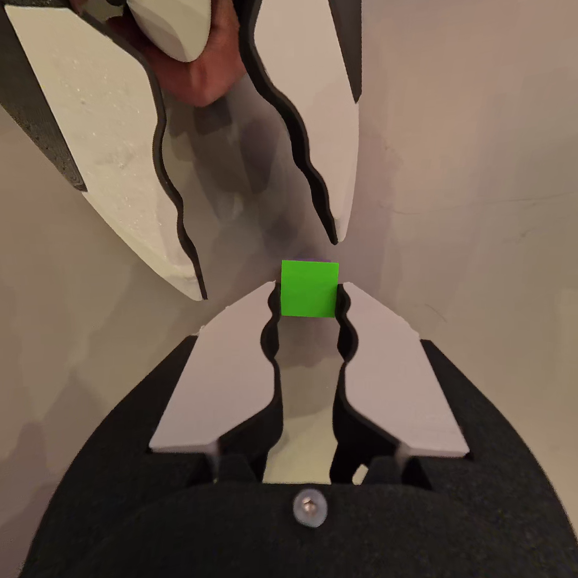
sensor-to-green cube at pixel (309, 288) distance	129 mm
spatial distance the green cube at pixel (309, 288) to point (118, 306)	133 mm
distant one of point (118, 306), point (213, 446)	point (118, 306)
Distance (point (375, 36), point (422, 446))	205 mm
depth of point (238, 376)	78 mm
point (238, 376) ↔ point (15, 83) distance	94 mm
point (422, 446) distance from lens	59 mm
